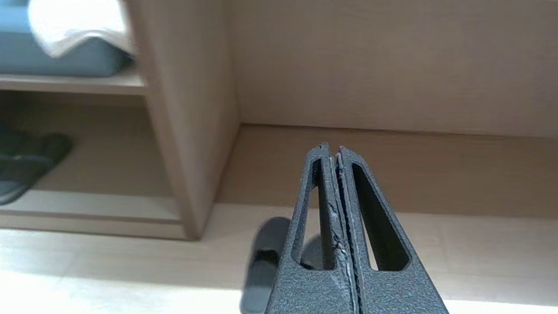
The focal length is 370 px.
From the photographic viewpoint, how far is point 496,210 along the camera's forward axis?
954 mm

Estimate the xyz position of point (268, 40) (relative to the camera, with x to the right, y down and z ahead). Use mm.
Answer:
(-29, -352, 1122)

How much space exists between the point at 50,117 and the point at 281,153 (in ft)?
2.51

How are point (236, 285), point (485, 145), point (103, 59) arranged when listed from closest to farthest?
point (103, 59) → point (236, 285) → point (485, 145)

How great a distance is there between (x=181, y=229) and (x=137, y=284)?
0.15m

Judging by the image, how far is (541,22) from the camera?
974 millimetres

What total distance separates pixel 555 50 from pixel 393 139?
53.1 centimetres

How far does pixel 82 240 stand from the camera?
37.34 inches

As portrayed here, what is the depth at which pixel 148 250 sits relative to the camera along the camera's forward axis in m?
0.91

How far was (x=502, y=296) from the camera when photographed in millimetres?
766

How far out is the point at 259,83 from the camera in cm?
121.5

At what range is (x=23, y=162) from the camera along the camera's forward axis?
1.03 metres

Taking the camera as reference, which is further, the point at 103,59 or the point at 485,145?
the point at 485,145

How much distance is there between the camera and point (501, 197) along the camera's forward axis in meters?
0.99

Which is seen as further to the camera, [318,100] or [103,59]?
[318,100]

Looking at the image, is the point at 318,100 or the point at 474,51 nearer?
the point at 474,51

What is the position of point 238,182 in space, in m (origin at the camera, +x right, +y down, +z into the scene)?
(-0.117, 0.076, 1.087)

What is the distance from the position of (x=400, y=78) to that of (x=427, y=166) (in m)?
0.29

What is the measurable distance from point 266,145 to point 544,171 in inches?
34.49

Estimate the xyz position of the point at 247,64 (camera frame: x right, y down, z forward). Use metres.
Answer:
(-0.099, -0.292, 1.182)

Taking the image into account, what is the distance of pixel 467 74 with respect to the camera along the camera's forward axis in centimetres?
109.6

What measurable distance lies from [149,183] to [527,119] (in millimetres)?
1195

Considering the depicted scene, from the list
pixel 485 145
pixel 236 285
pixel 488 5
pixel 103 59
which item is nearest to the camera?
pixel 103 59
